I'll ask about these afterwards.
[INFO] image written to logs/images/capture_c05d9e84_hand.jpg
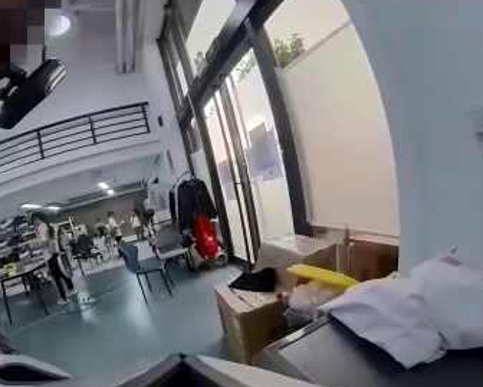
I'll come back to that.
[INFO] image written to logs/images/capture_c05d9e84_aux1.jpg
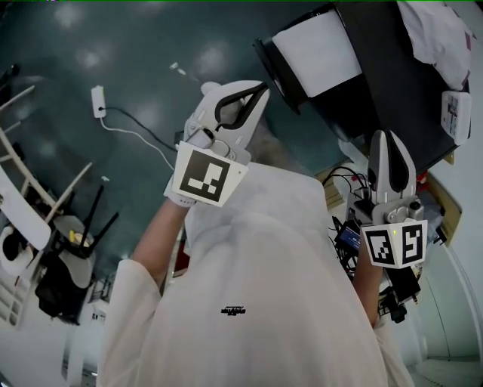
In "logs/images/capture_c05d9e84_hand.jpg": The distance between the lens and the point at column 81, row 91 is 13 feet.
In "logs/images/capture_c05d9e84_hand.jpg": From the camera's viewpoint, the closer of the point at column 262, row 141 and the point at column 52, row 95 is the point at column 262, row 141.
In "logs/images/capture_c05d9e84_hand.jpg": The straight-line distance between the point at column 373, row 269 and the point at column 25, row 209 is 24 feet.
